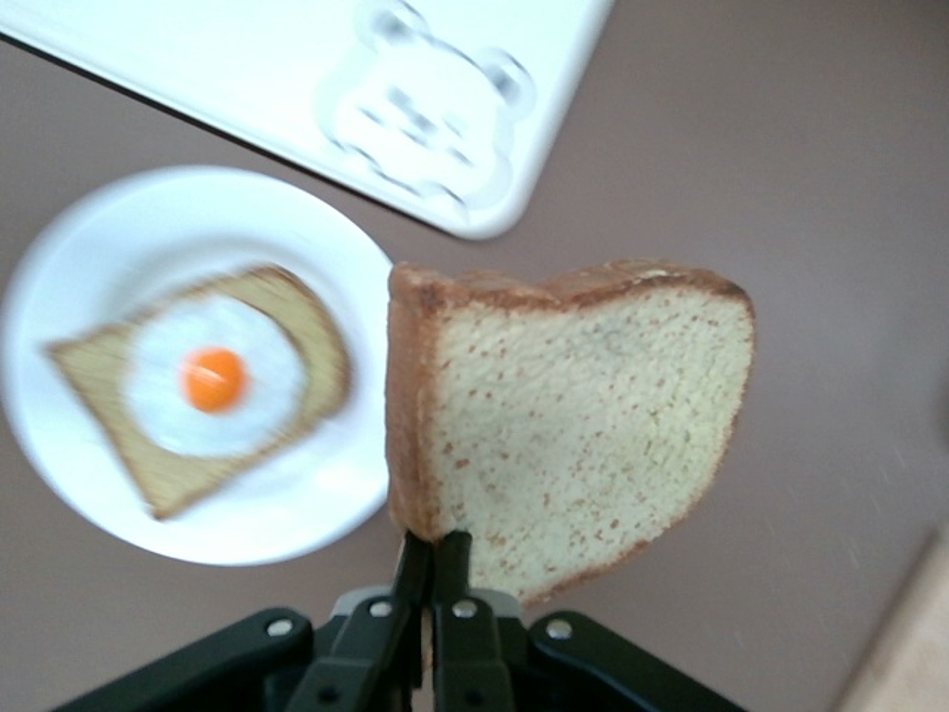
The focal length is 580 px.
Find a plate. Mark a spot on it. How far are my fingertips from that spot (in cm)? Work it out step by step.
Where the fingertips would meet: at (440, 567), depth ≈ 16.4 cm
Plate: at (150, 236), depth ≈ 31.5 cm
Ahead = object depth − fingertip depth = 31.5 − 16.4 = 15.1 cm
Right of the fingertips ≈ -17.1 cm
Down from the fingertips ≈ -12.7 cm
Total distance = √(ahead² + right² + down²) = √(15.1² + (-17.1)² + (-12.7)²) = 26.1 cm
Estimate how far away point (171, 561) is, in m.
0.37
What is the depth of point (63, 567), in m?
0.36
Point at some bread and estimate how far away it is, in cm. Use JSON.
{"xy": [561, 411], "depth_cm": 16.1}
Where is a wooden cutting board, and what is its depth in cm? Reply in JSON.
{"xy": [905, 671], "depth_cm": 44.8}
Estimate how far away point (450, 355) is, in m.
0.14
